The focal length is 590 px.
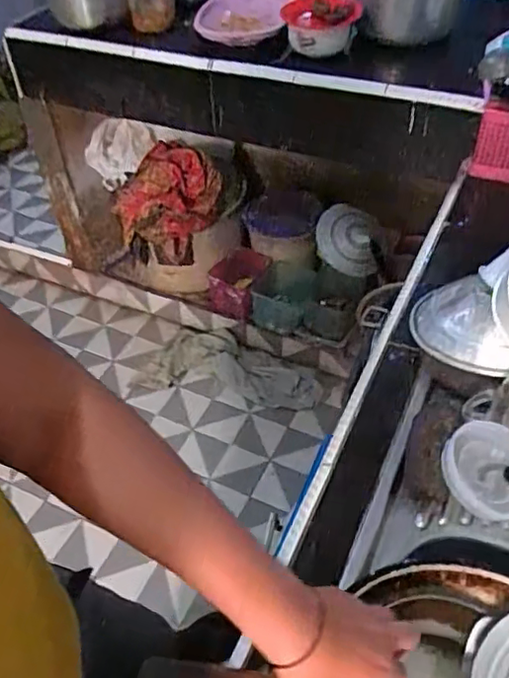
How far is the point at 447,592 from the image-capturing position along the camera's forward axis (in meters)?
0.598

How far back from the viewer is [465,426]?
718mm

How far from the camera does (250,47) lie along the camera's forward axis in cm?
147.5

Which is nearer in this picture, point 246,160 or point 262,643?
point 262,643

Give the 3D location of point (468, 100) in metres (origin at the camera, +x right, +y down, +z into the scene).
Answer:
(0.434, -0.483, 1.230)

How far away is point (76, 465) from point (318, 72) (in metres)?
1.240

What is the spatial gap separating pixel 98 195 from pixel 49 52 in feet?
1.716

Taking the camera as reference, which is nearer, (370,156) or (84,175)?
(370,156)

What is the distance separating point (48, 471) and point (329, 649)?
0.787ft

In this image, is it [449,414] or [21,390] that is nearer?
[21,390]

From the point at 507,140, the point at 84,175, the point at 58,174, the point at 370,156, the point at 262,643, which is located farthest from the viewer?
the point at 84,175

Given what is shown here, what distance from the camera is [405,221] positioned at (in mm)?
1757

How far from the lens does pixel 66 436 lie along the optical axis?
37.9 cm

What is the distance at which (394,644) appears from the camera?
0.458 metres

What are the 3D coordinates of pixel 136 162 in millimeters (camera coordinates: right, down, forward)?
(-388, -578, 1948)

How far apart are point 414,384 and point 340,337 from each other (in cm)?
103.6

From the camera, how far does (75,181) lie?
82.79 inches

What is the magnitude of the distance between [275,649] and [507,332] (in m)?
0.532

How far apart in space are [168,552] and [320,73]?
1.243m

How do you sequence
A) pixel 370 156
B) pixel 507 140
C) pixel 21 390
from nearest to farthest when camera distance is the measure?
pixel 21 390
pixel 507 140
pixel 370 156

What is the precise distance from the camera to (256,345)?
6.821ft

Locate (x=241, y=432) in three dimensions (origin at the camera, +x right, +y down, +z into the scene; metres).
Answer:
(-0.042, 0.297, 1.839)

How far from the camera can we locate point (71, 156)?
6.646 ft
